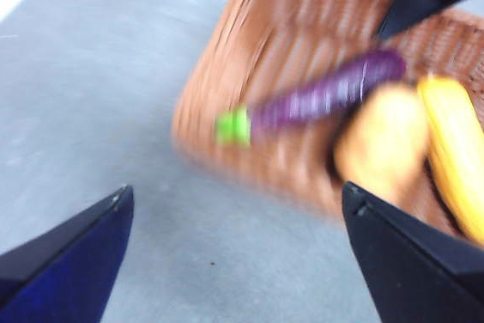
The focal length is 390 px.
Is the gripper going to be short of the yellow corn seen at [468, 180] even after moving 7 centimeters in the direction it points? Yes.
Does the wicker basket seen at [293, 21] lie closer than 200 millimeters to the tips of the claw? No.
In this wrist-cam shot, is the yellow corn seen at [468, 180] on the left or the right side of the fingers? Right.
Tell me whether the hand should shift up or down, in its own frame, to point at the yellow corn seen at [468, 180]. Down.
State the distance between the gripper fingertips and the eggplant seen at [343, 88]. 0.238 meters.
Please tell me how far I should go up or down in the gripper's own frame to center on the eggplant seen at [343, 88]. Down by 0.026 meters.
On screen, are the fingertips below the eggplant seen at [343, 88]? Yes.
